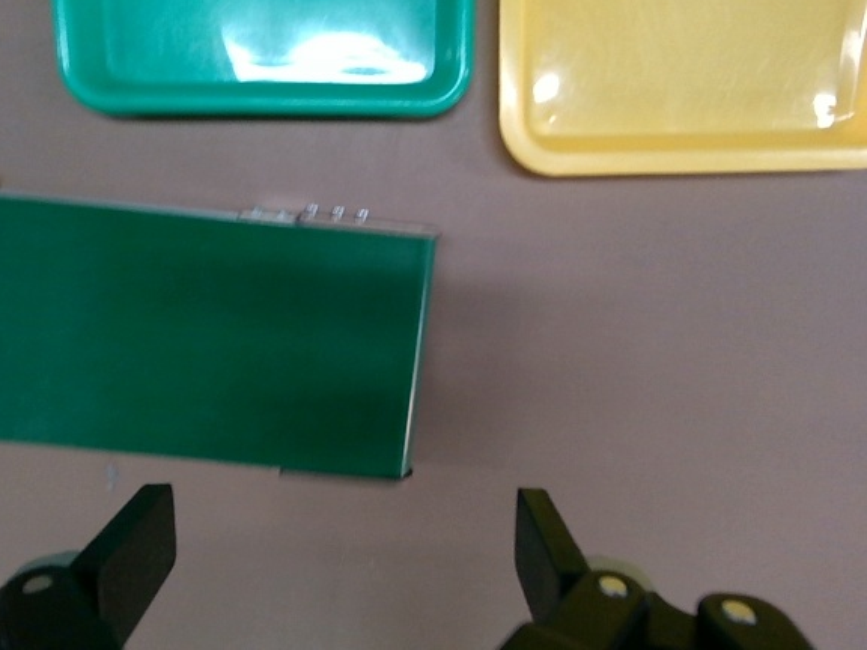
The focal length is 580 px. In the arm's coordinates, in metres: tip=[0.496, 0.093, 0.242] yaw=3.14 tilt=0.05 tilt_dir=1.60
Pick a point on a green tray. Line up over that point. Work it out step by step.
Green tray: at (179, 21)
Where the gripper would land: (367, 342)
Offset right in the image ≈ -0.117 m
Offset up in the image ≈ 0.197 m
Image right, in the arm's axes = (cos(yaw), sin(yaw)) = (cos(3.14), sin(3.14)) = (-1.000, 0.002)
Image up, in the arm's axes = (-sin(yaw), cos(yaw)) = (-0.002, -1.000)
Move = offset right × image right + offset up × image up = -0.117 × (-1.000, 0.002) + 0.197 × (-0.002, -1.000) = (0.117, -0.197) m
Target = tip + move = (0.496, 0.093) + (0.117, -0.197) = (0.613, -0.104) m
Distance to move = √(0.117² + (-0.197)²) = 0.229 m
Lined up before the move (within 0.02 m)? 0.229 ≥ 0.02, so no
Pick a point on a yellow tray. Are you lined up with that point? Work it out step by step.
Yellow tray: at (664, 48)
Where the gripper would land: (367, 342)
Offset right in the image ≈ 0.195 m
Offset up in the image ≈ 0.176 m
Image right, in the arm's axes = (cos(yaw), sin(yaw)) = (cos(3.14), sin(3.14)) = (-1.000, 0.002)
Image up, in the arm's axes = (-sin(yaw), cos(yaw)) = (-0.002, -1.000)
Move = offset right × image right + offset up × image up = 0.195 × (-1.000, 0.002) + 0.176 × (-0.002, -1.000) = (-0.195, -0.176) m
Target = tip + move = (0.496, 0.093) + (-0.195, -0.176) = (0.301, -0.083) m
Distance to move = √((-0.195)² + (-0.176)²) = 0.263 m
Lined up (within 0.02 m)? 0.263 ≥ 0.02, so no
